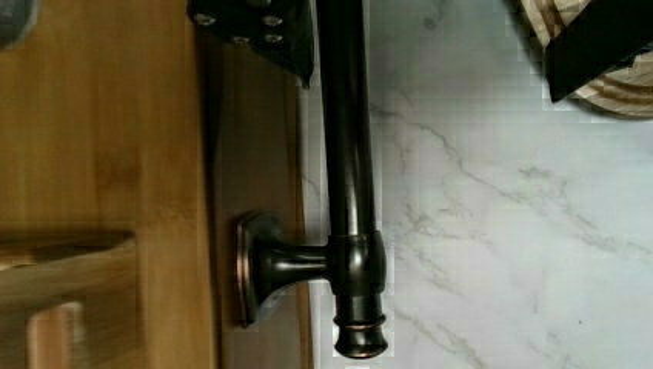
1. Along the viewing direction, how far away is the handle at (347, 154)? Give it in centimetres. Round it. Leave out the unit.
21
2. What is the distance between point (62, 34) and point (525, 251), measured point to point? Give it in centimetres. Round it. Leave out the unit.
26
3. Which is closer to where the photo was taken from, point (62, 34) or point (525, 251)?
point (62, 34)
4. Ranking point (395, 77) and point (14, 46) by distance from the camera, which comes out farther?
point (395, 77)
5. closer to camera: point (221, 252) or point (515, 102)?
point (221, 252)
6. Estimate the camera's range to point (265, 171). Give it in centimetres. Round it. Leave out the unit.
25
